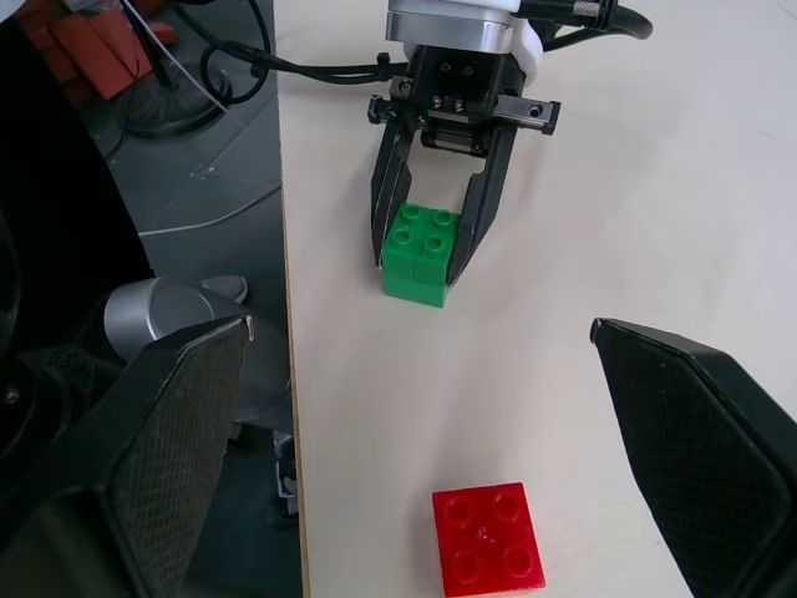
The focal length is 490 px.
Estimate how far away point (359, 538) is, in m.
0.187
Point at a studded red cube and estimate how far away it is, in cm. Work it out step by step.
Location: (486, 532)
Edge pixels: (438, 547), (533, 534)
Size in the image = √((533 − 438)² + (547 − 534)²) = 96 px
Real size ≈ 3.1 cm
Depth = focal length × real size / size in the image = 490 × 3.1 / 96 = 15.8 cm
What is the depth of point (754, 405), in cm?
6.4
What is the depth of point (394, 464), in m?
0.203
